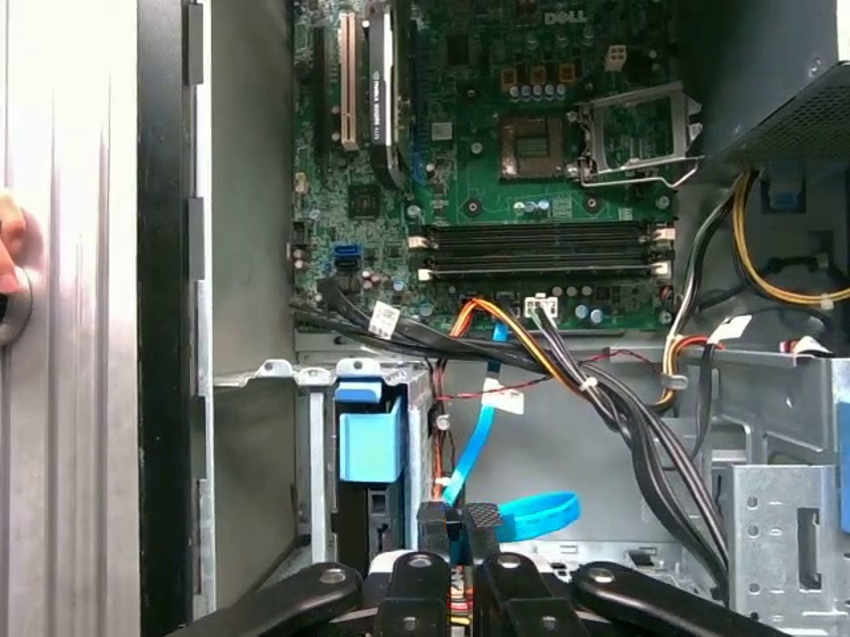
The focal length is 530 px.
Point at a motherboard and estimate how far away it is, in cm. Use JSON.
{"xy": [492, 146], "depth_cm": 34.3}
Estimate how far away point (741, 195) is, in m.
0.304
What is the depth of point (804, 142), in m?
0.264
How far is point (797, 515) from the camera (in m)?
0.184
